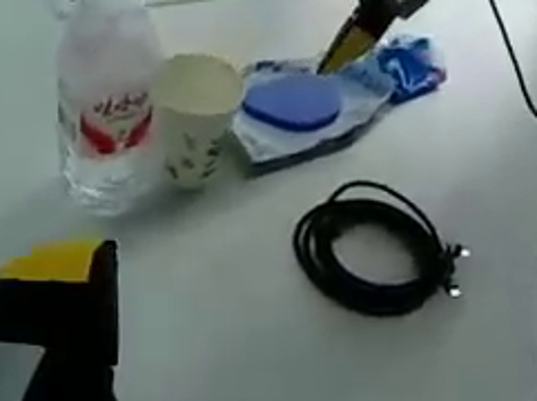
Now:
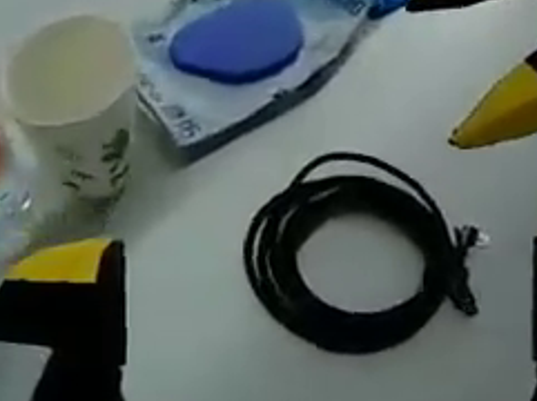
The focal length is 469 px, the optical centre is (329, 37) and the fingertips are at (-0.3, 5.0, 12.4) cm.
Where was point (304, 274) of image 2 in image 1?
[338, 255]
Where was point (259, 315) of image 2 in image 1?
[302, 279]
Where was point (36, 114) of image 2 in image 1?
[183, 104]
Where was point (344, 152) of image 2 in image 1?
[371, 181]
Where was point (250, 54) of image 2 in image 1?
[302, 111]
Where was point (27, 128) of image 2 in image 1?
[168, 114]
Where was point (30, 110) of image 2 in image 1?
[175, 101]
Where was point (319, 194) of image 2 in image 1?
[351, 207]
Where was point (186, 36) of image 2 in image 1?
[254, 93]
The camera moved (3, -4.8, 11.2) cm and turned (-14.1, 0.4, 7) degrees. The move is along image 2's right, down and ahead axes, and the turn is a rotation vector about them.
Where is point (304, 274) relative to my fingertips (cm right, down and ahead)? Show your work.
Same point in image 1: (338, 255)
Lens distortion: large, but it has little effect on this depth
Without the rotation = (338, 255) rotated by (14.1, -0.4, -7) degrees = (352, 125)
Disparity in y = 125 − 274 = -149 px
Pixels from centre = 125 − 37 = 88 px
Depth = (focal length × move down − pixels from centre × move ahead) ÷ disparity = (469 × (-4.8) − 88 × 11.2) ÷ (-149) = (-2251.2 − 985.6) ÷ (-149) = -3236.8 ÷ (-149) = 21.7 cm
Right of the camera ≈ -1.2 cm
Down from the camera ≈ 12.1 cm
From the fingertips = (right, down, depth) − fingertips = (-1.2, 12.1, 21.7) − (-0.3, 5.0, 12.4) = (-0.9, 7.1, 9.3) cm
Between the fingers? no
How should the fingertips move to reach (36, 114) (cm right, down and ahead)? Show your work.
Same point in image 1: (183, 104)
Lens distortion: too large to triangulate
Depth by eye ≈ 17.0 cm
Right of the camera ≈ -12.5 cm
Down from the camera ≈ 3.3 cm
From the fingertips = (right, down, depth) − fingertips = (-12.5, 3.3, 17.0) − (-0.3, 5.0, 12.4) = (-12.2, -1.7, 4.6) cm
Between the fingers? no
